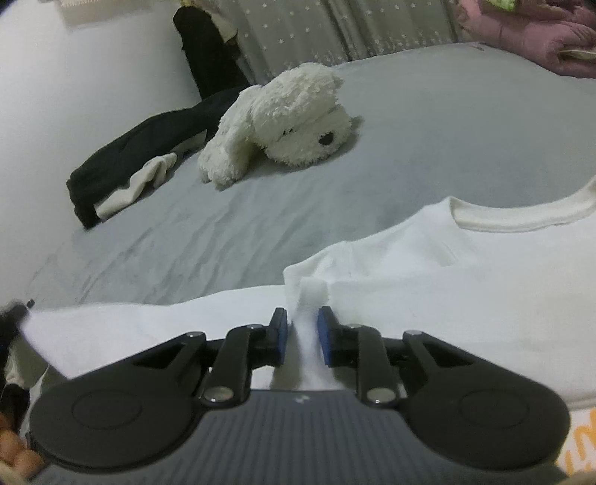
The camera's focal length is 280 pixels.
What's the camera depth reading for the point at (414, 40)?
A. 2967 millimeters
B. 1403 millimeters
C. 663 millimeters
B
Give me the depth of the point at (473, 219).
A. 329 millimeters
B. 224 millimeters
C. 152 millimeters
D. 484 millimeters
C
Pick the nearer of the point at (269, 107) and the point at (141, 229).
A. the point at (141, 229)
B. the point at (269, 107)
B
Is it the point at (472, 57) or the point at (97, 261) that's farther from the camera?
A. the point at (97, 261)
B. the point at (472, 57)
B
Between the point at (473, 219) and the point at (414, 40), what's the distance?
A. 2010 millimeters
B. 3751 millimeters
A
